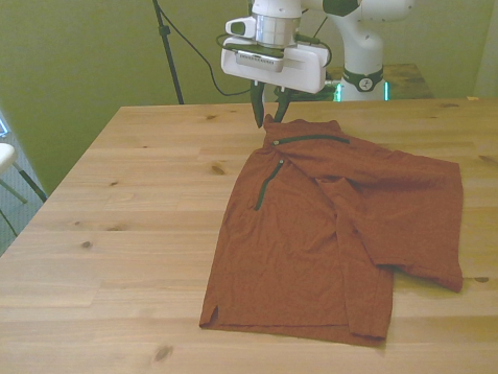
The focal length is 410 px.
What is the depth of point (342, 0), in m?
0.713
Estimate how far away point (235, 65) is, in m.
0.765
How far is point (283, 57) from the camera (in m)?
0.728
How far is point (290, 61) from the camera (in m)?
0.726
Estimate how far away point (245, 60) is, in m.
0.753
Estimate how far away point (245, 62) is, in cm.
75.5
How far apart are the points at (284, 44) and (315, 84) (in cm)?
8.8
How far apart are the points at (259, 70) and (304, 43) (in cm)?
9.9
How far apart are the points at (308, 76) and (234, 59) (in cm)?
14.8
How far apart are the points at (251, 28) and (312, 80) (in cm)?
13.9
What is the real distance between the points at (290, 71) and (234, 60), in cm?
11.4
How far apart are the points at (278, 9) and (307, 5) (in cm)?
9.5
